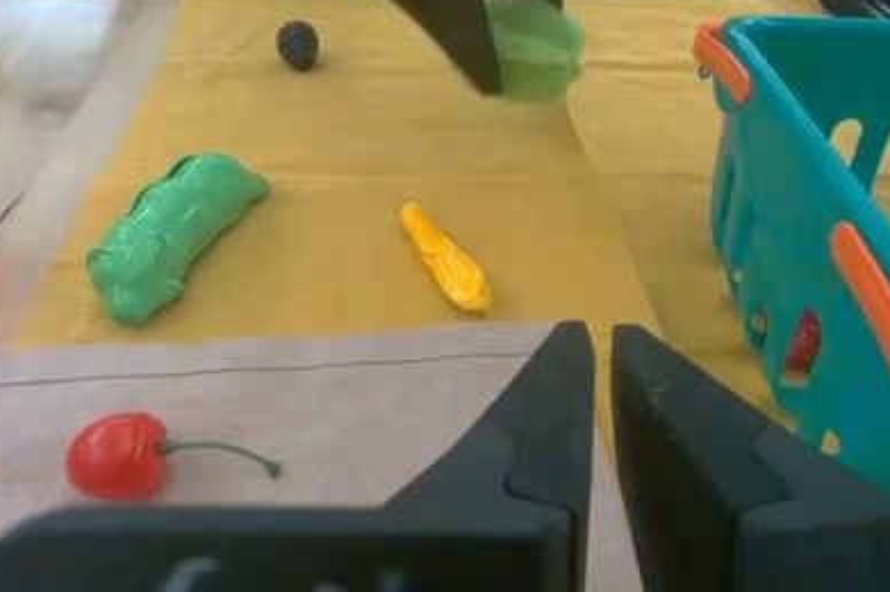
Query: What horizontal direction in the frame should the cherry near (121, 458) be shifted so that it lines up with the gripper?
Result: right
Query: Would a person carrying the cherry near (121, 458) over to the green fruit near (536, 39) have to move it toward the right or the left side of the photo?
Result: right
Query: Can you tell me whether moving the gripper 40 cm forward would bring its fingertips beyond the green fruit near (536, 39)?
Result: yes
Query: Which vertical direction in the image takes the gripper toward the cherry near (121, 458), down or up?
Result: down
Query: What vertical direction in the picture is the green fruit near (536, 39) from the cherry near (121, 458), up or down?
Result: up
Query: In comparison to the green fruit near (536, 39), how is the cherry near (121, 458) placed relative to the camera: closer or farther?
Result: closer
